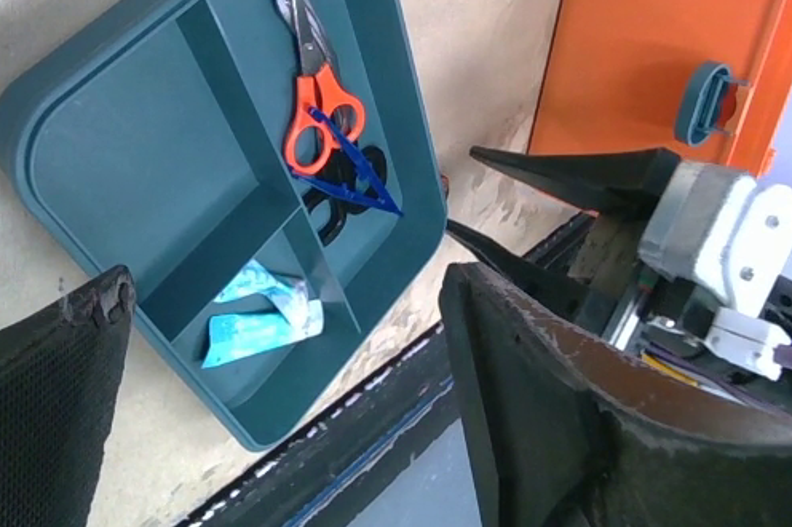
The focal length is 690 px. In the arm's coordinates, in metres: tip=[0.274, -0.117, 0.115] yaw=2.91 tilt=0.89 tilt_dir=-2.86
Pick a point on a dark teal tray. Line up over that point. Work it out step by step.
Dark teal tray: at (136, 125)
Going straight down, the gripper lands at: (61, 141)
Offset right in the picture ≈ 0.027 m
Offset up in the picture ≈ -0.003 m
Picture right, in the arm's axes = (cos(yaw), sin(yaw)) = (cos(2.91), sin(2.91)) = (-0.973, 0.230)
Picture up, in the arm's axes = (-sin(yaw), cos(yaw)) = (-0.230, -0.973)
Move = offset right × picture right + offset up × picture up = 0.027 × (-0.973, 0.230) + (-0.003) × (-0.230, -0.973) = (-0.026, 0.009) m
Goal = tip + move = (0.274, -0.117) + (-0.026, 0.009) = (0.248, -0.108) m
Length of the move = √((-0.026)² + 0.009²) = 0.028 m
Lined up before moving (within 0.02 m)? 0.028 ≥ 0.02, so no
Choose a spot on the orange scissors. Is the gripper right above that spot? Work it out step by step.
Orange scissors: at (320, 91)
Going straight down, the gripper lands at: (61, 141)
Offset right in the picture ≈ 0.110 m
Offset up in the picture ≈ -0.011 m, ignoring height (the point only appears above the landing spot because of the viewpoint)
Picture right, in the arm's axes = (cos(yaw), sin(yaw)) = (cos(2.91), sin(2.91)) = (-0.973, 0.230)
Picture up, in the arm's axes = (-sin(yaw), cos(yaw)) = (-0.230, -0.973)
Move = offset right × picture right + offset up × picture up = 0.110 × (-0.973, 0.230) + (-0.011) × (-0.230, -0.973) = (-0.104, 0.036) m
Goal = tip + move = (0.274, -0.117) + (-0.104, 0.036) = (0.170, -0.081) m
Length of the move = √((-0.104)² + 0.036²) = 0.110 m
Lined up (within 0.02 m)? 0.110 ≥ 0.02, so no
